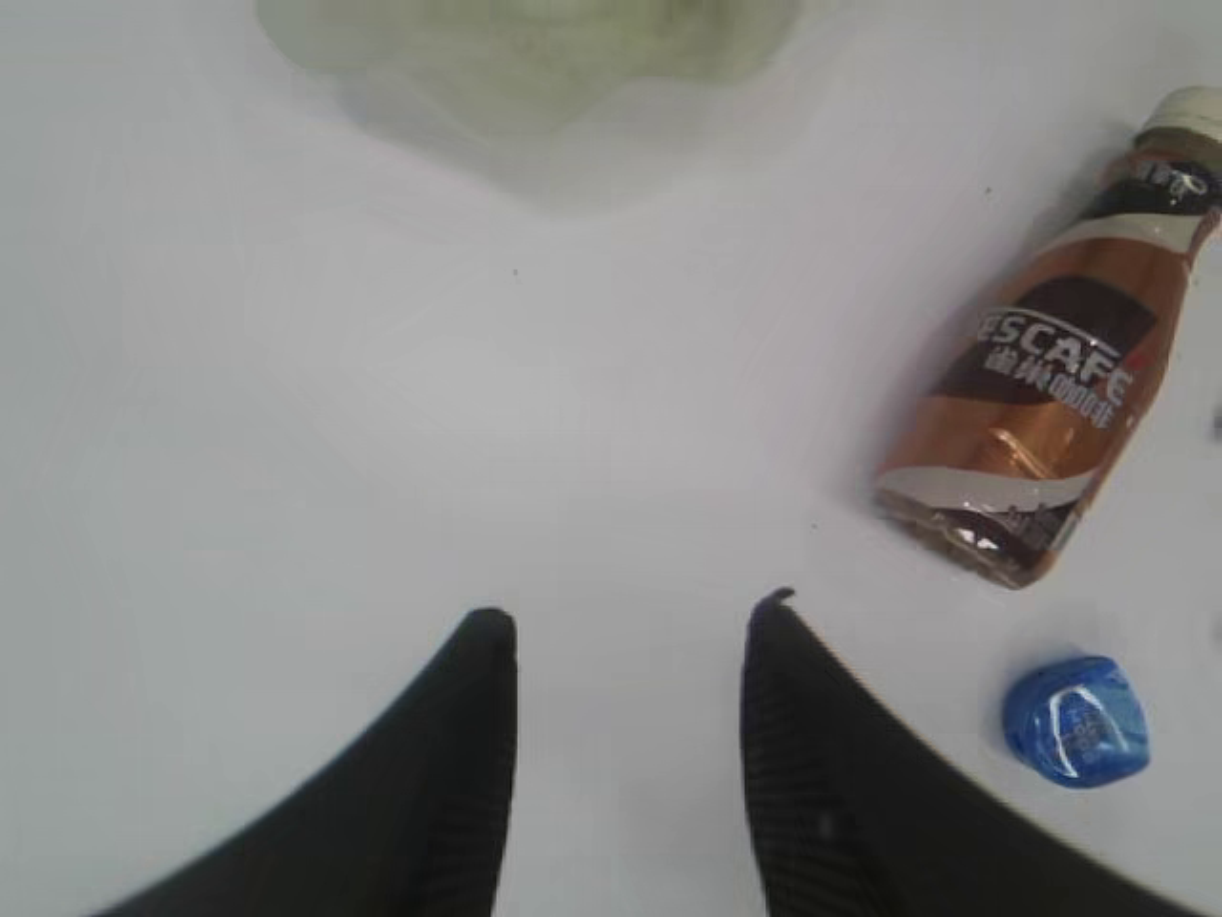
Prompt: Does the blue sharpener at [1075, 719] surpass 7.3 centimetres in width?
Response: No.

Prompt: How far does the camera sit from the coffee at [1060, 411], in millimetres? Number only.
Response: 267

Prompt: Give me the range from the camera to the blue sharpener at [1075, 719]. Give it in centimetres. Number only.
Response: 30.0

